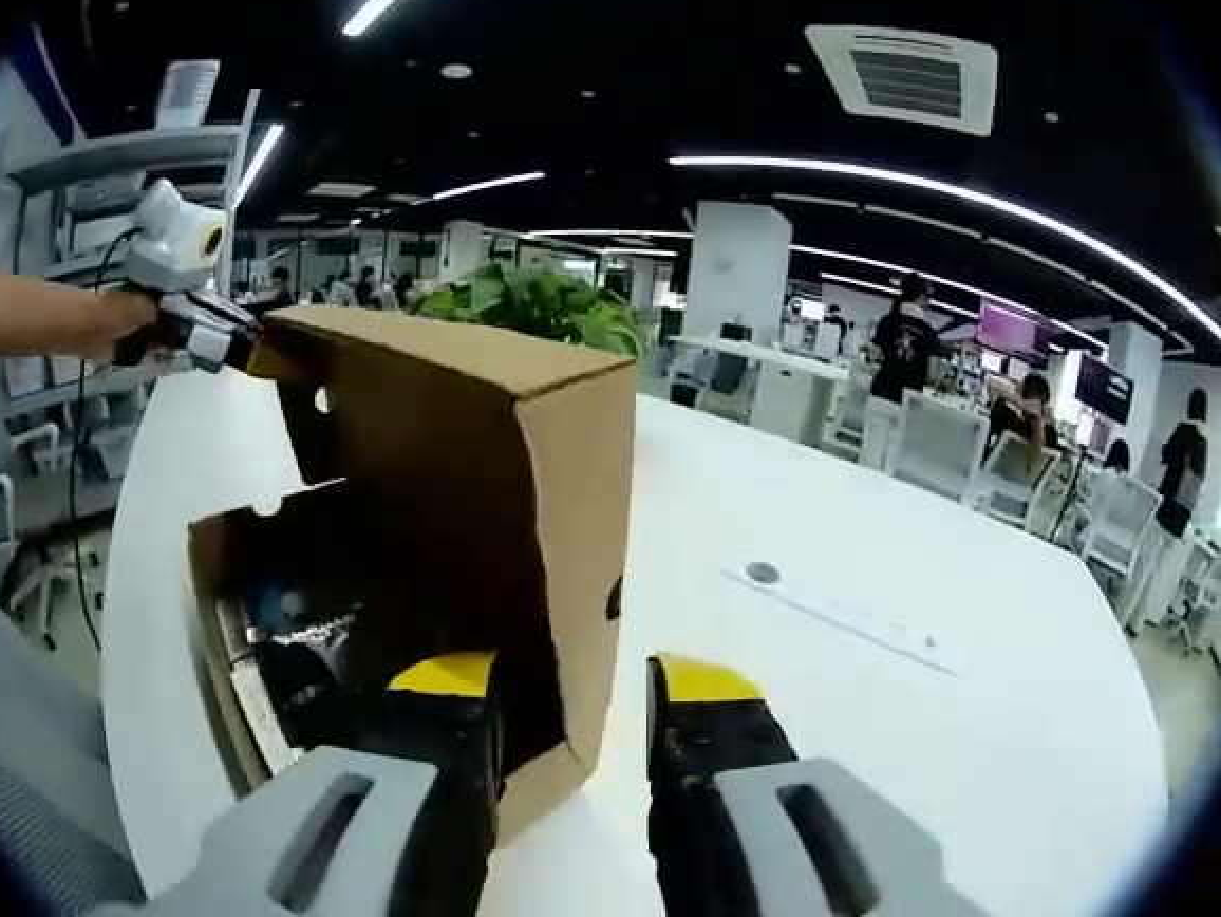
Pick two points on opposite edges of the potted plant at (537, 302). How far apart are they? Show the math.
True size ~ 30.5 cm
Edge pixels: (447, 285), (636, 322)
Size in the image = sqrt((636 - 447)**2 + (322 - 285)**2) = 193 px
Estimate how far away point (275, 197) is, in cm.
445.7
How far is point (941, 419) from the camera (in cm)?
150.1
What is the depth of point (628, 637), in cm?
34.3
